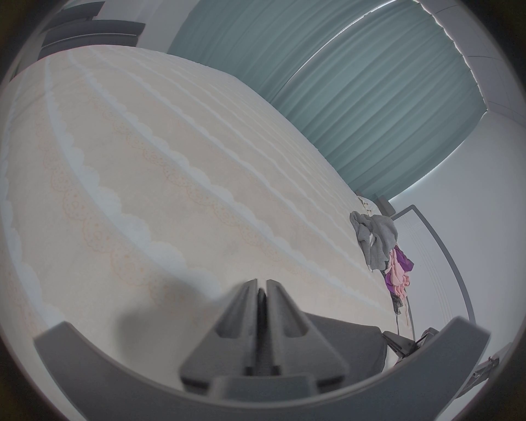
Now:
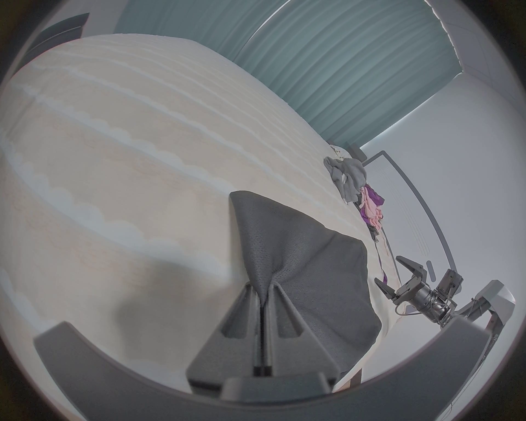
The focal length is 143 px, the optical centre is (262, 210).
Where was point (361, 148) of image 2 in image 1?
[389, 201]
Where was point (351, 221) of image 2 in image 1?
[374, 296]
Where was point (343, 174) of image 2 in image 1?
[372, 234]
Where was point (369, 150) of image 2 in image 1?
[399, 204]
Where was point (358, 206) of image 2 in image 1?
[384, 272]
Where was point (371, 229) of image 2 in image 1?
[394, 299]
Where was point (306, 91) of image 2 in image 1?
[338, 139]
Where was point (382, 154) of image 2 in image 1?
[412, 208]
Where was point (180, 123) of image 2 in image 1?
[154, 151]
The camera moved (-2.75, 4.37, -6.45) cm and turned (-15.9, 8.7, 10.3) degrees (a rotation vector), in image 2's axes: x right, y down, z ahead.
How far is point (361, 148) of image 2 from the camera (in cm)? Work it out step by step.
Same point in image 1: (389, 201)
Lens distortion: too large to triangulate
Estimated depth ≈ 148.1 cm
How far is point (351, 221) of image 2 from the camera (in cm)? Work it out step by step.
Same point in image 1: (374, 296)
Lens distortion: too large to triangulate
Estimated depth ≈ 41.3 cm
